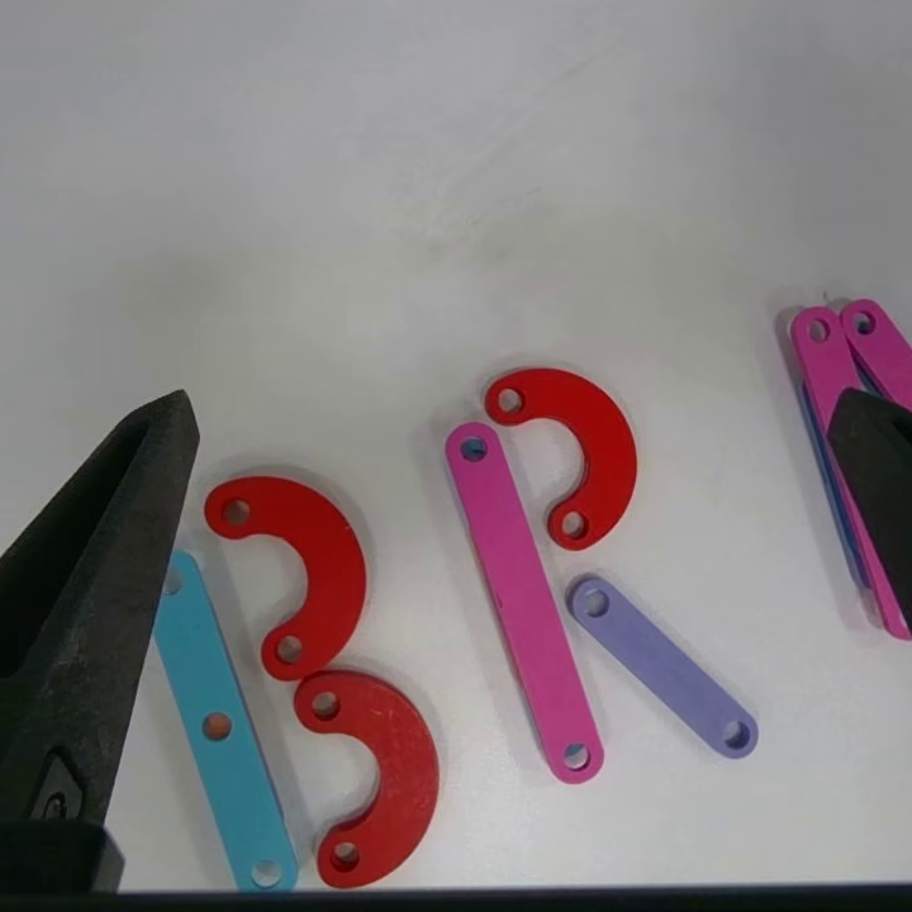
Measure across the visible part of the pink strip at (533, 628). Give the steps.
Actual size ~ 13.1 cm
Edge pixels: (465, 425), (584, 781)
Apparent size = sqrt((584 - 465)**2 + (781 - 425)**2) = 375 px
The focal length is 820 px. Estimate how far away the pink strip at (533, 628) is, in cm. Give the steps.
Depth = focal length * actual size / apparent size = 820 * 13.1 / 375 = 28.6 cm
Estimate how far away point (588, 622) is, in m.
0.29
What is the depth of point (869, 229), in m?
0.33
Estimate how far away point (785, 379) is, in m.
0.32
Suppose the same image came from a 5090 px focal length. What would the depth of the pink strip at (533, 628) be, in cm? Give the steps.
Depth = focal length * actual size / apparent size = 5090 * 13.1 / 375 = 177.8 cm
